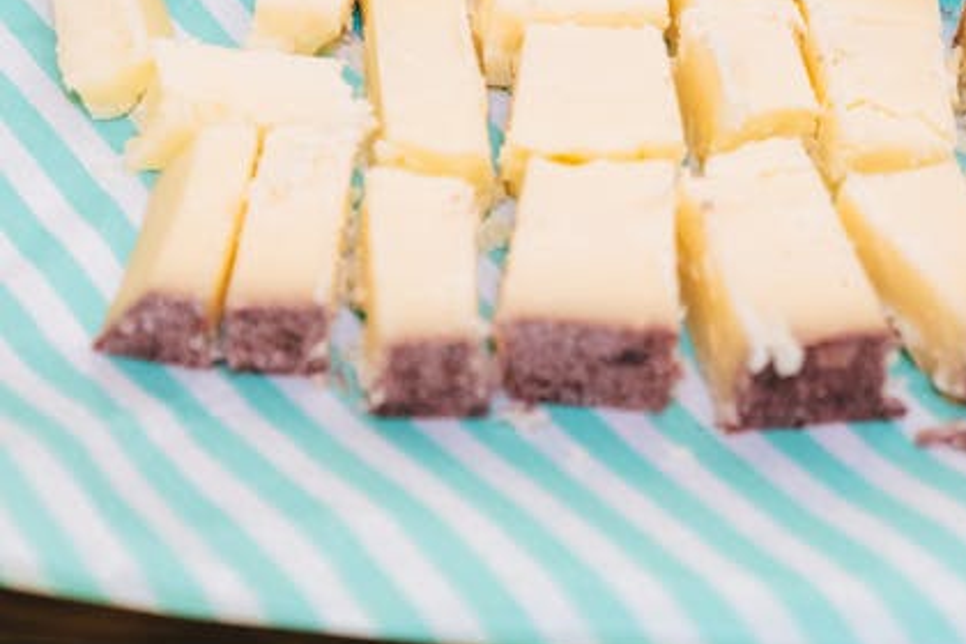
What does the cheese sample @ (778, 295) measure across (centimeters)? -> 1.8 centimeters
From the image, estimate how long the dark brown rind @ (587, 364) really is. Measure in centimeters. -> 1.7 centimeters
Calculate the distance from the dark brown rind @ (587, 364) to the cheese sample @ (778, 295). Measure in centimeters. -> 2.0 centimeters
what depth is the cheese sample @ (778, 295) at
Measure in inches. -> 12.2 inches
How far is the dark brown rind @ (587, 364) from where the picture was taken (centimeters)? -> 30.8 centimeters
